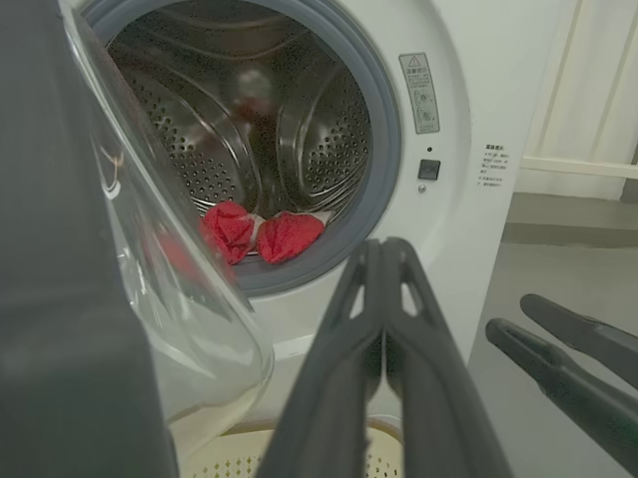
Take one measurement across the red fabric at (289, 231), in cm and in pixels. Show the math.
Physical size ≈ 7.3 cm
Endpoints: (259, 252), (313, 216)
Size in pixels = sqrt((313 - 259)^2 + (252 - 216)^2) = 65 px
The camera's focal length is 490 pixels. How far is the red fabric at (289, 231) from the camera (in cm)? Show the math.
Distance = focal length * physical size / size in pixels = 490 * 7.3 / 65 = 55.0 cm
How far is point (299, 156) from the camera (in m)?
0.818
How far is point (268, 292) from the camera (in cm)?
52.5
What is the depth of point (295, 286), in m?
0.529
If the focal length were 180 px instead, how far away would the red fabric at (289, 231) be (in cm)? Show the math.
Distance = focal length * physical size / size in pixels = 180 * 7.3 / 65 = 20.2 cm
